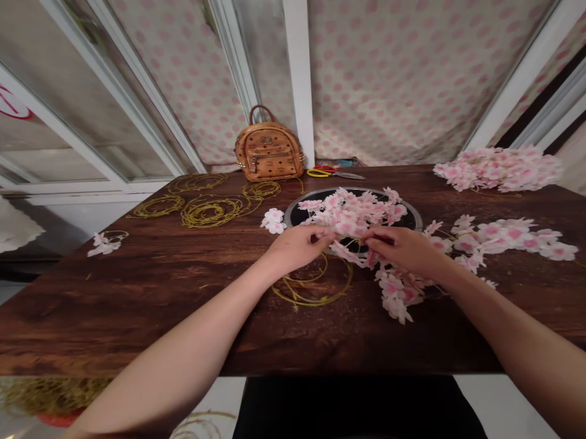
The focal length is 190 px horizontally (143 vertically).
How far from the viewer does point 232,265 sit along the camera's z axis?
14.35 inches

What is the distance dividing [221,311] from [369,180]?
1.860 ft

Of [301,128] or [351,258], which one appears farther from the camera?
[301,128]

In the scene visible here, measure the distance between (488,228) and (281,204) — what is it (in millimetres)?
442

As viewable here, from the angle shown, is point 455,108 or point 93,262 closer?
point 93,262

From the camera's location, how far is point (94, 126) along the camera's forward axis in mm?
725

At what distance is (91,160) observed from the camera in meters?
0.760

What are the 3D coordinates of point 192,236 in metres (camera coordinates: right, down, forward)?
(-0.220, 0.049, 0.444)

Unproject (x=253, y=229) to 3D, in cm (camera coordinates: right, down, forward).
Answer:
(-8.8, 2.9, 44.3)

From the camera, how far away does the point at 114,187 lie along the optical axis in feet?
2.857

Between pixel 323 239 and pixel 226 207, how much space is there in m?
0.332

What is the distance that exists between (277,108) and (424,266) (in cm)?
71.9

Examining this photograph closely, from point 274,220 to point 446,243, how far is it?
32.5 cm

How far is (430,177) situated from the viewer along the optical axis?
56.5cm

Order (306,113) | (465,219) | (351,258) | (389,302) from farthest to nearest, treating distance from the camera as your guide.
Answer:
(306,113), (465,219), (351,258), (389,302)

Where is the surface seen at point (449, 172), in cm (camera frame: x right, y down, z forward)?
(42.2, -16.7, 47.7)

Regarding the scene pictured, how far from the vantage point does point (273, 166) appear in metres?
0.578

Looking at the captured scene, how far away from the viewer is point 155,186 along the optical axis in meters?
0.855

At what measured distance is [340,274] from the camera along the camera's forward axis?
12.58 inches

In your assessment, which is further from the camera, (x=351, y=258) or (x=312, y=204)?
(x=312, y=204)

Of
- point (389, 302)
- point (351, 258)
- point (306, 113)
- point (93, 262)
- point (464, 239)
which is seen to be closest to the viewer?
point (389, 302)

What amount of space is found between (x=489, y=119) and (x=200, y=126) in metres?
0.968

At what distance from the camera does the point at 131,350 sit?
0.891 feet
